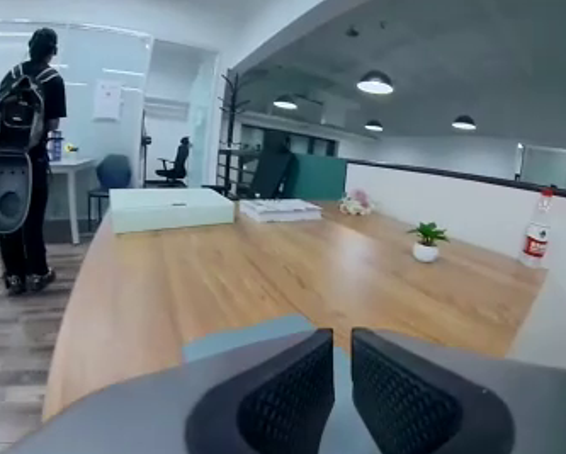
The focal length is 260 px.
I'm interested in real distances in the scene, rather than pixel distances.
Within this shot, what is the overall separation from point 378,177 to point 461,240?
46.9 cm

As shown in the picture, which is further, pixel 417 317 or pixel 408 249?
pixel 408 249

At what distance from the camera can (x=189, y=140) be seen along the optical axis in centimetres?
401.8

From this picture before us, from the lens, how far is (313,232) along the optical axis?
73.5cm

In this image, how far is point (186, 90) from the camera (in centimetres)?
356.6

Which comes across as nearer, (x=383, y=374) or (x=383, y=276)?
(x=383, y=374)

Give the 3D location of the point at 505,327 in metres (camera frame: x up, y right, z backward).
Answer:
(-0.167, 0.333, -0.294)

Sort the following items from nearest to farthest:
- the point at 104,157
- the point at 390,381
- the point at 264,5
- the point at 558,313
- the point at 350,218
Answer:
the point at 390,381
the point at 558,313
the point at 350,218
the point at 264,5
the point at 104,157

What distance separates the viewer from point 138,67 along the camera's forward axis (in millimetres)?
2968

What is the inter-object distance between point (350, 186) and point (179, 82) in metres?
3.494

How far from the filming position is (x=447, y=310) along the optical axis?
0.354 meters

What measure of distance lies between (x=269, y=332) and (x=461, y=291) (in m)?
0.367

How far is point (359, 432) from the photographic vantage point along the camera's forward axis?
0.587 feet

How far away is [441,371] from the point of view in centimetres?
5.9

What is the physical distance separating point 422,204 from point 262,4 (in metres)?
3.205

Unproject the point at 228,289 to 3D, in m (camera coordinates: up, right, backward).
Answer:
(-0.099, -0.087, -0.409)

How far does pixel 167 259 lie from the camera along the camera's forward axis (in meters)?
0.492

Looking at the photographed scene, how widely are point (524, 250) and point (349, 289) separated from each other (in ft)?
1.877

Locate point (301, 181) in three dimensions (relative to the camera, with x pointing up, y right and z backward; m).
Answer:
(0.313, 0.122, -1.736)

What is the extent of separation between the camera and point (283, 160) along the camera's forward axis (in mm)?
1864

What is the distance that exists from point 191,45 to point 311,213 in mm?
3588

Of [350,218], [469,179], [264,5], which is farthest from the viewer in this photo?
[264,5]

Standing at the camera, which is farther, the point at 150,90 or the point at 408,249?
the point at 150,90
